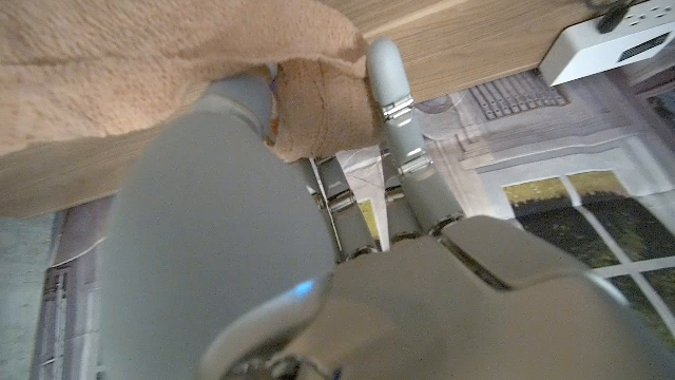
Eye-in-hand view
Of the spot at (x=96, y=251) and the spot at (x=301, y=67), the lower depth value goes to the spot at (x=301, y=67).
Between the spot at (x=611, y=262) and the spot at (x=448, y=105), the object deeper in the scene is the spot at (x=448, y=105).
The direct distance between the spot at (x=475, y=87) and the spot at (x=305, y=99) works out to 0.461 m.
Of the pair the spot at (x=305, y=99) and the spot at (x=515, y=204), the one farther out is the spot at (x=515, y=204).
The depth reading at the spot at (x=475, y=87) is 0.443 m.
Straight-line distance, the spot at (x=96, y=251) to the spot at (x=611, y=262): 1.012 m.
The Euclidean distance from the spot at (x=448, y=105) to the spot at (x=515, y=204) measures 0.204 m.
